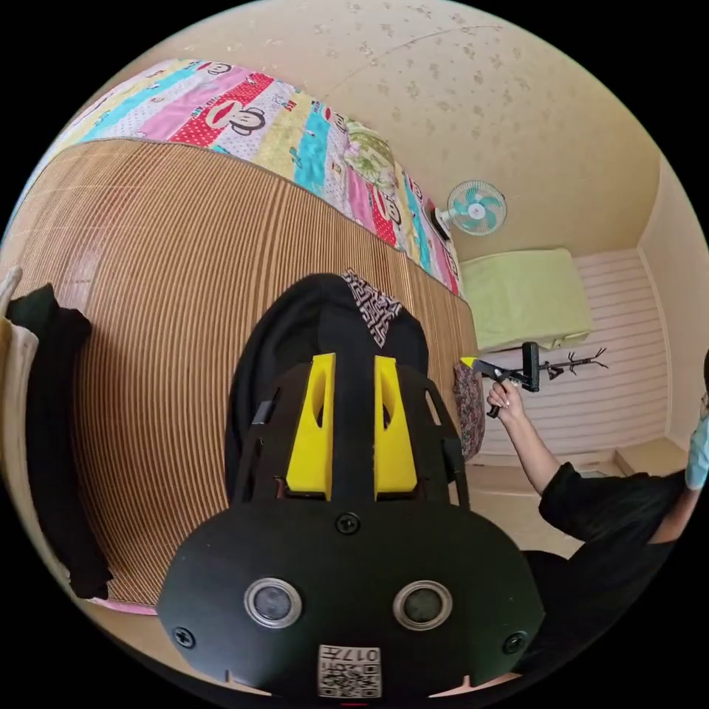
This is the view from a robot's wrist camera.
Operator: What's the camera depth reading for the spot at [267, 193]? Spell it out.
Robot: Thirty-three centimetres.
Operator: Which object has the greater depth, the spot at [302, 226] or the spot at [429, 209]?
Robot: The spot at [429, 209].
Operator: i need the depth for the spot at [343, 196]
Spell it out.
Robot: Fifty-three centimetres.
